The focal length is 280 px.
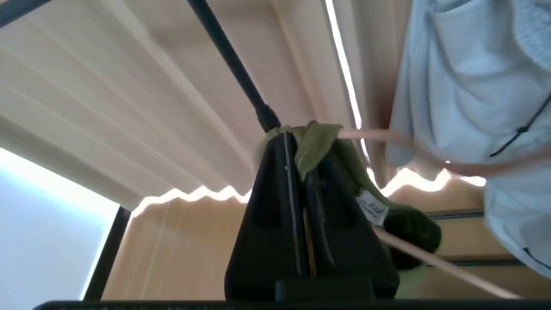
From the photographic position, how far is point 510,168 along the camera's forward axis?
0.479 metres

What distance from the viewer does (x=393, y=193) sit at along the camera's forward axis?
1.166 metres

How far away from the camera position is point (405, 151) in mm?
879
